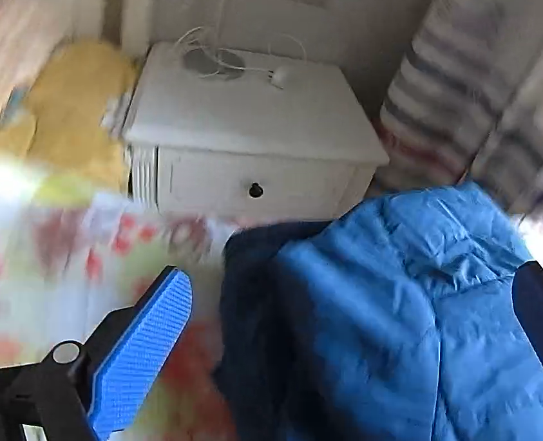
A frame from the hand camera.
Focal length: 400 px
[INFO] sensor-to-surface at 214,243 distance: 35.8cm
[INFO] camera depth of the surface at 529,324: 8.9cm
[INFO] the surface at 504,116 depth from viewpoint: 61.2cm
